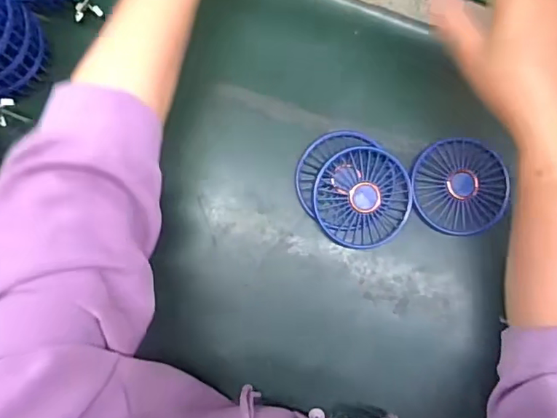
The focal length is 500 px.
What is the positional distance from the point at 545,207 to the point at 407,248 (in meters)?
0.13

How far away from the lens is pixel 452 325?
443mm

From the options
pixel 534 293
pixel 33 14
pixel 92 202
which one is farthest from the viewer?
pixel 33 14

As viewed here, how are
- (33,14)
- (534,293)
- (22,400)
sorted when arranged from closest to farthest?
(22,400) < (534,293) < (33,14)

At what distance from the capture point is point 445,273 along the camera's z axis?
44.4 centimetres

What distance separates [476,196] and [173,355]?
0.30m

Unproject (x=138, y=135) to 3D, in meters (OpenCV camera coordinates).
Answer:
(-0.095, -0.050, 0.348)

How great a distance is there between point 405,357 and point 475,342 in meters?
0.06

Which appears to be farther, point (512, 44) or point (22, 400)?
point (512, 44)

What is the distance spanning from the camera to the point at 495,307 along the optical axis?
1.432 feet

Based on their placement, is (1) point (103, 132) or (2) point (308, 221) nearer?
(1) point (103, 132)

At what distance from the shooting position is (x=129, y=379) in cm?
26.6

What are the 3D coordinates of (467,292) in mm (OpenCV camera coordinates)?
(168, 74, 442)

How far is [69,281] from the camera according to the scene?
274 millimetres

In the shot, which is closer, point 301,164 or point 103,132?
point 103,132

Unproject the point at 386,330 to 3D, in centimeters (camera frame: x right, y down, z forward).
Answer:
(9.7, 10.9, 44.8)

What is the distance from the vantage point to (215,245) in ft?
1.49

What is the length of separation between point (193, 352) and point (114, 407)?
0.20 m

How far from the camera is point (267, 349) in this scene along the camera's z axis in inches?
17.56

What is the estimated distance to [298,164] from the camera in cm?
45.2

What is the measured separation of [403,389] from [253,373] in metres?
0.13

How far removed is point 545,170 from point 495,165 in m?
0.10

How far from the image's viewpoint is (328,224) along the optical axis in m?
0.44
